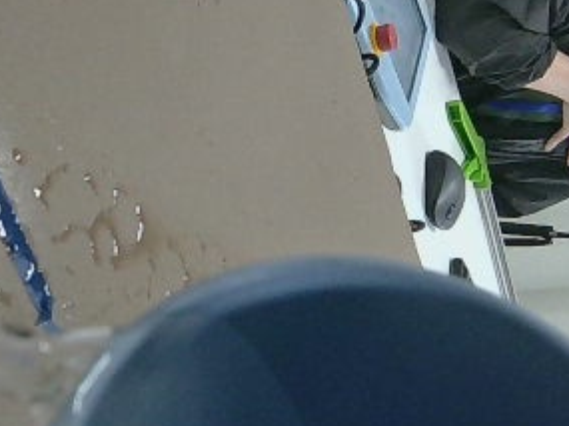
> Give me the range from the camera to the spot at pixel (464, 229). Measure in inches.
51.2 in from the camera.
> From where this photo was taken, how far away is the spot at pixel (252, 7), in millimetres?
Somewhere near 509 mm.
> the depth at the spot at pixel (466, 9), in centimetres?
128.6 cm, roughly.
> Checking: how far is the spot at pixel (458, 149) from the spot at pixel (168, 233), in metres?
Just about 0.985 m.
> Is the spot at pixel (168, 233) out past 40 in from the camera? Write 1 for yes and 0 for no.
0
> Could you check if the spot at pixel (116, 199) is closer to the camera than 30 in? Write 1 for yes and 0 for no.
1
